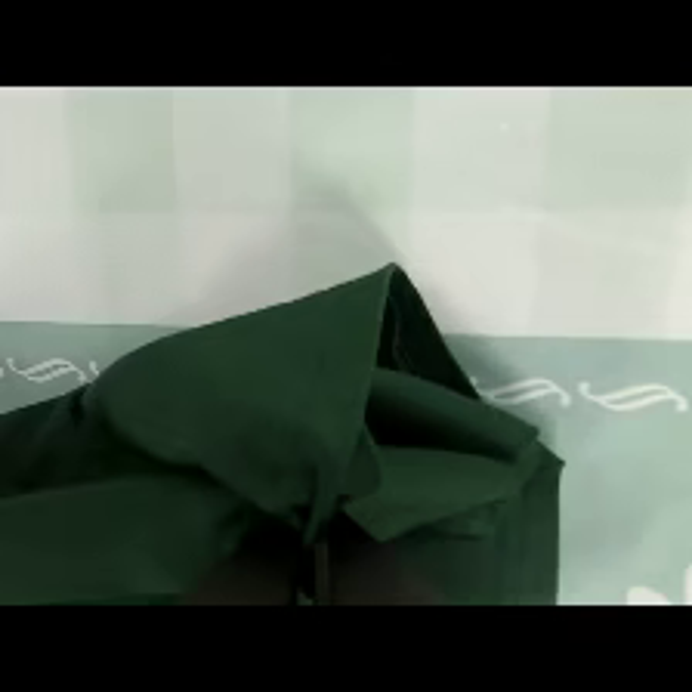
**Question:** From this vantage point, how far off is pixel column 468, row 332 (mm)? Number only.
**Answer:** 235

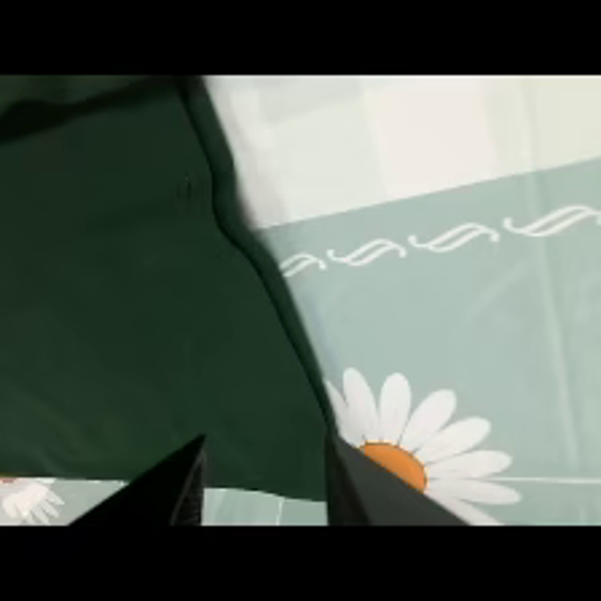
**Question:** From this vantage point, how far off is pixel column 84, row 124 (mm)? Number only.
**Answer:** 278

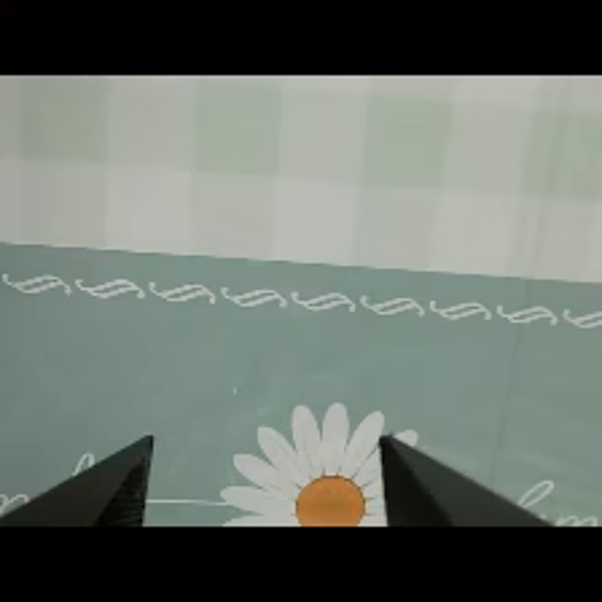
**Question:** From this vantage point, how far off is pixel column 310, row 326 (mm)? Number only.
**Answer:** 318

